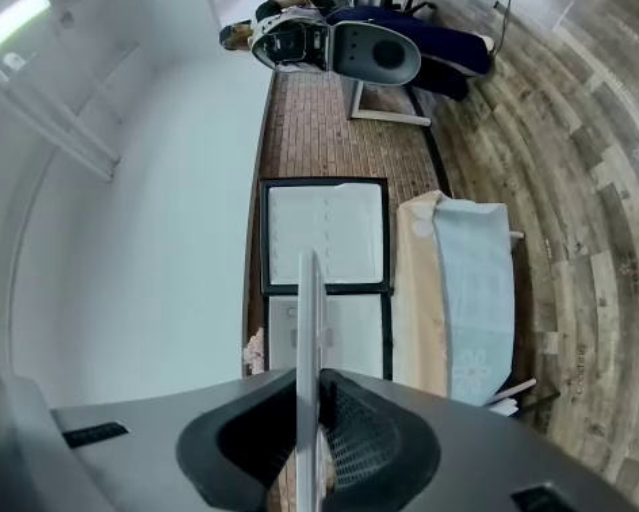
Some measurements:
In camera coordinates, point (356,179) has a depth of 0.697 m.
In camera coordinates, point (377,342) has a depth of 0.755 m.
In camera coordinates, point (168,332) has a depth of 0.971 m.
